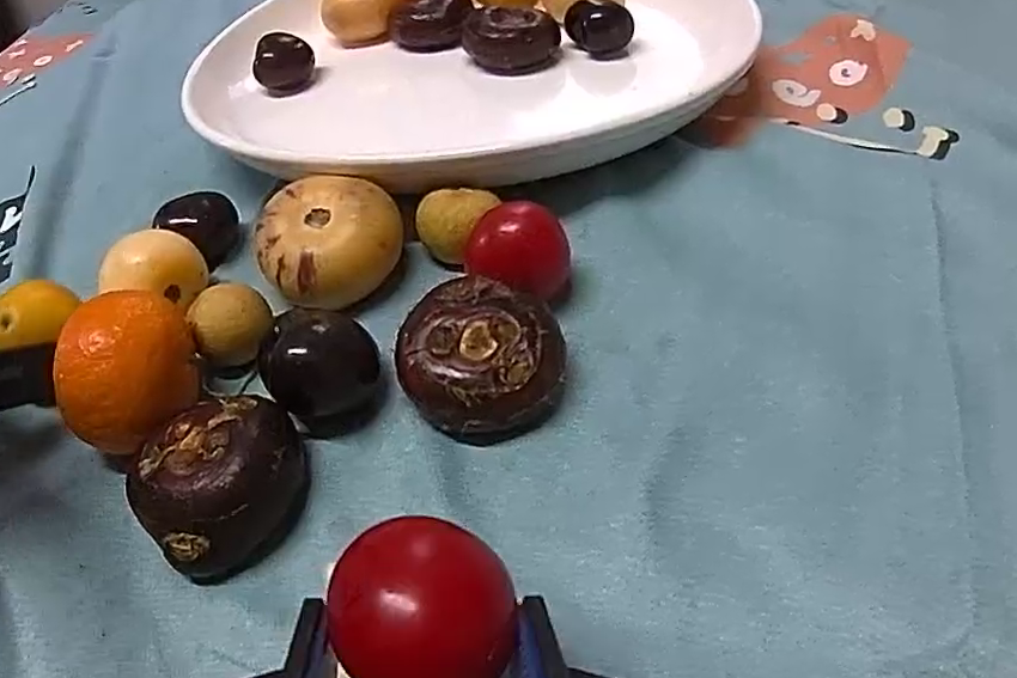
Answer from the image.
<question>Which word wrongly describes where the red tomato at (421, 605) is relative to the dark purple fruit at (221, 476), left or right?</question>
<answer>left</answer>
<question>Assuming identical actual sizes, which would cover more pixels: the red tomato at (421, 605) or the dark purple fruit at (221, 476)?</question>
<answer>the red tomato</answer>
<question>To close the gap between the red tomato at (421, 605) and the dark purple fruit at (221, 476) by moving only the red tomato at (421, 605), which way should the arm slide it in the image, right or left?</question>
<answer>left</answer>
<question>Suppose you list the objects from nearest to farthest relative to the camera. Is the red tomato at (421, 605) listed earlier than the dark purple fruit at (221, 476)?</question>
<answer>yes</answer>
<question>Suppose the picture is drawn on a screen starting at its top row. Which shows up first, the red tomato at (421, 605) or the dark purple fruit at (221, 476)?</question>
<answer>the dark purple fruit</answer>
